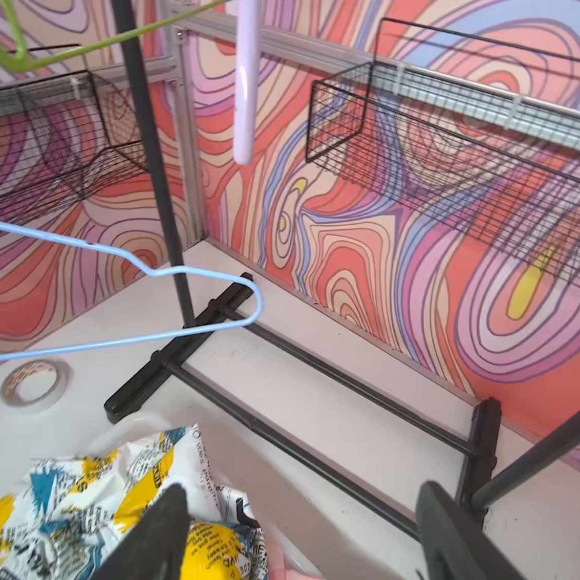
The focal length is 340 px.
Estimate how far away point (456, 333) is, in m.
0.646
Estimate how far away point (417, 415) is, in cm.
59.5
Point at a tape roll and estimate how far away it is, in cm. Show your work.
Pixel: (35, 385)
Endpoints: (9, 374), (61, 395)
Size in pixels = sqrt((61 - 9)**2 + (395 - 374)**2) = 56 px
Actual size ~ 10.2 cm
Depth = focal length * actual size / size in pixels = 340 * 10.2 / 56 = 61.9 cm
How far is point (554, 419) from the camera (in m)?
0.607
